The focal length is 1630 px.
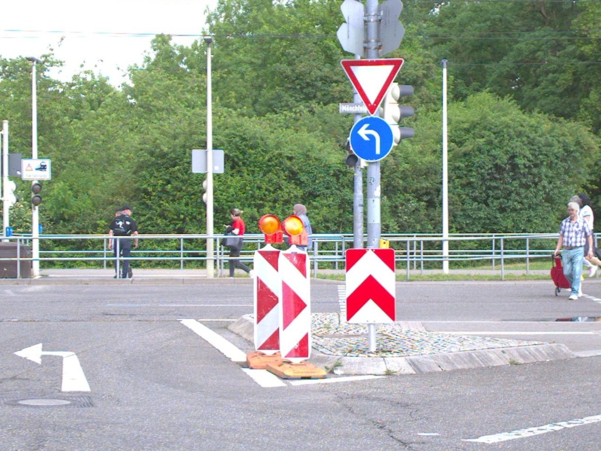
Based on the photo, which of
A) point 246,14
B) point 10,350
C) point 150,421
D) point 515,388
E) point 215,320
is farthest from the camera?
point 246,14

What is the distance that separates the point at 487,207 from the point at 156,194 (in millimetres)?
10920

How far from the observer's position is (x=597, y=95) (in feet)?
259

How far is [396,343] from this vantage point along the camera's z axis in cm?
1795

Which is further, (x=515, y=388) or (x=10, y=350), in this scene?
(x=10, y=350)

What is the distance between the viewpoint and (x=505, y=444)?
11378 millimetres

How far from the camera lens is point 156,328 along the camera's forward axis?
21536 millimetres

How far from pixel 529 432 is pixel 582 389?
3.07 m

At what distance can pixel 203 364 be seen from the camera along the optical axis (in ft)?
55.3

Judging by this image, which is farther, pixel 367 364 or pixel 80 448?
pixel 367 364

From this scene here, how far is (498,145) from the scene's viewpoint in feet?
174

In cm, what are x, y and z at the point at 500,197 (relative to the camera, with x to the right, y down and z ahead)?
(651, -89, 5314)

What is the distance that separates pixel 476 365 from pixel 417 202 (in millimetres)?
35665

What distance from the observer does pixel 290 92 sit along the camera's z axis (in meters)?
71.7

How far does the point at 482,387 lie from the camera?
628 inches

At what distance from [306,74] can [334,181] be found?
22.8 m

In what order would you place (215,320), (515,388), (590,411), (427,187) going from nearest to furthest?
1. (590,411)
2. (515,388)
3. (215,320)
4. (427,187)

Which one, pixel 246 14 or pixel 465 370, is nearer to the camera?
pixel 465 370

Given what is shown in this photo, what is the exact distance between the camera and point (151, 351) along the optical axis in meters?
18.4

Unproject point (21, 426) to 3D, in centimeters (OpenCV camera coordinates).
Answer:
(-206, 147, 1197)

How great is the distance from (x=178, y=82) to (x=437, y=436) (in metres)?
63.3

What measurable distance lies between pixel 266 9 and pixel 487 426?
6449 cm

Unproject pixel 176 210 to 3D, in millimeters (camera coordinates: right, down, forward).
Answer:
(-3785, -455, 49439)
